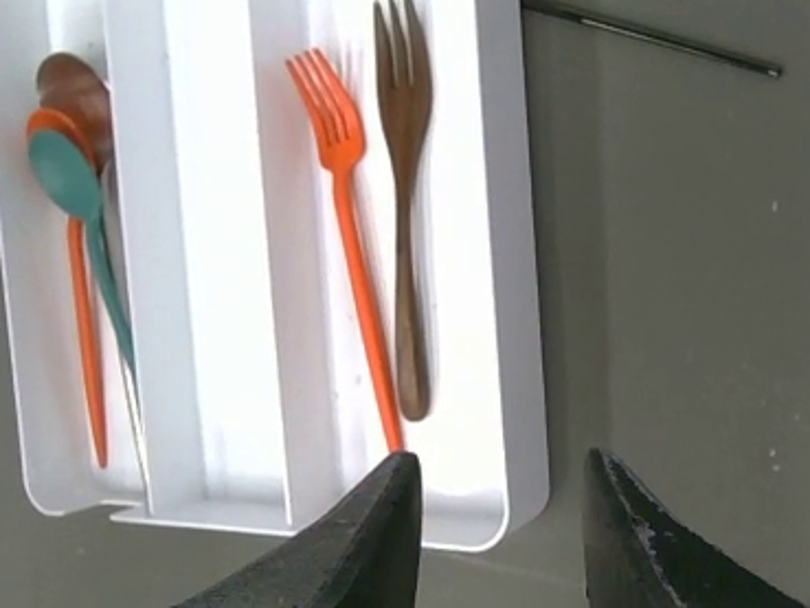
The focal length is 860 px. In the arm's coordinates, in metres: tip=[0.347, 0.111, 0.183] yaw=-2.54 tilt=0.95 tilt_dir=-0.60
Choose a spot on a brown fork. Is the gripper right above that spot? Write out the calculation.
Brown fork: at (402, 53)
Where the gripper would land: (720, 405)
Gap right in the picture ≈ -0.121 m
Gap up in the picture ≈ 0.134 m
Picture right, in the arm's axes = (cos(yaw), sin(yaw)) = (cos(-2.54), sin(-2.54)) = (-0.824, -0.566)
Picture up, in the arm's axes = (-sin(yaw), cos(yaw)) = (0.566, -0.824)
Move = gap right × picture right + gap up × picture up = -0.121 × (-0.824, -0.566) + 0.134 × (0.566, -0.824) = (0.176, -0.042) m
Goal = tip + move = (0.347, 0.111) + (0.176, -0.042) = (0.523, 0.069) m
Distance to move = √(0.176² + (-0.042)²) = 0.181 m
Lined up (within 0.02 m)? 0.181 ≥ 0.02, so no
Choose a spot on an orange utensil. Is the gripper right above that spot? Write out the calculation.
Orange utensil: at (339, 134)
Where the gripper would land: (720, 405)
Gap right in the picture ≈ -0.152 m
Gap up in the picture ≈ 0.106 m
Picture right, in the arm's axes = (cos(yaw), sin(yaw)) = (cos(-2.54), sin(-2.54)) = (-0.824, -0.566)
Picture up, in the arm's axes = (-sin(yaw), cos(yaw)) = (0.566, -0.824)
Move = gap right × picture right + gap up × picture up = -0.152 × (-0.824, -0.566) + 0.106 × (0.566, -0.824) = (0.185, -0.001) m
Goal = tip + move = (0.347, 0.111) + (0.185, -0.001) = (0.532, 0.110) m
Distance to move = √(0.185² + (-0.001)²) = 0.185 m
Lined up (within 0.02 m)? 0.185 ≥ 0.02, so no
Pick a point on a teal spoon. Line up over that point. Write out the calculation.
Teal spoon: at (62, 167)
Where the gripper would land: (720, 405)
Gap right in the picture ≈ -0.297 m
Gap up in the picture ≈ 0.101 m
Picture right, in the arm's axes = (cos(yaw), sin(yaw)) = (cos(-2.54), sin(-2.54)) = (-0.824, -0.566)
Picture up, in the arm's axes = (-sin(yaw), cos(yaw)) = (0.566, -0.824)
Move = gap right × picture right + gap up × picture up = -0.297 × (-0.824, -0.566) + 0.101 × (0.566, -0.824) = (0.302, 0.085) m
Goal = tip + move = (0.347, 0.111) + (0.302, 0.085) = (0.649, 0.196) m
Distance to move = √(0.302² + 0.085²) = 0.314 m
Already lined up (within 0.02 m)? 0.314 ≥ 0.02, so no
